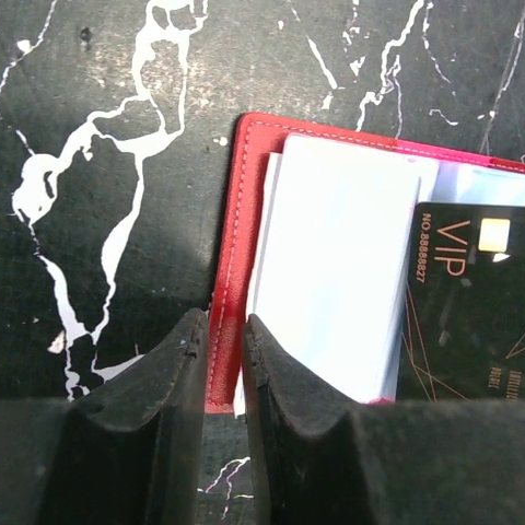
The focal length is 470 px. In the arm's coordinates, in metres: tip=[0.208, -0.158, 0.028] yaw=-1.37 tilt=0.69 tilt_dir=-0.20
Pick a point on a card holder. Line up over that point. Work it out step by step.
Card holder: at (263, 130)
Going straight down, the gripper lands at: (213, 312)
Error right in the picture ≈ 0.016 m
Error up in the picture ≈ 0.059 m
Picture right, in the arm's axes = (cos(yaw), sin(yaw)) = (cos(-1.37), sin(-1.37)) = (0.199, -0.980)
Picture up, in the arm's axes = (-sin(yaw), cos(yaw)) = (0.980, 0.199)
Move = error right × picture right + error up × picture up = 0.016 × (0.199, -0.980) + 0.059 × (0.980, 0.199) = (0.061, -0.004) m
Target = tip + move = (0.208, -0.158) + (0.061, -0.004) = (0.269, -0.162) m
Distance to move = √(0.061² + (-0.004)²) = 0.061 m
Lined up already (within 0.02 m)? 0.061 ≥ 0.02, so no
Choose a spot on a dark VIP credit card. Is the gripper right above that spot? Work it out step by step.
Dark VIP credit card: at (498, 256)
Going straight down, the gripper lands at: (213, 312)
Error right in the picture ≈ 0.092 m
Error up in the picture ≈ 0.019 m
Picture right, in the arm's axes = (cos(yaw), sin(yaw)) = (cos(-1.37), sin(-1.37)) = (0.199, -0.980)
Picture up, in the arm's axes = (-sin(yaw), cos(yaw)) = (0.980, 0.199)
Move = error right × picture right + error up × picture up = 0.092 × (0.199, -0.980) + 0.019 × (0.980, 0.199) = (0.037, -0.086) m
Target = tip + move = (0.208, -0.158) + (0.037, -0.086) = (0.245, -0.244) m
Distance to move = √(0.037² + (-0.086)²) = 0.094 m
Lined up (within 0.02 m)? 0.094 ≥ 0.02, so no
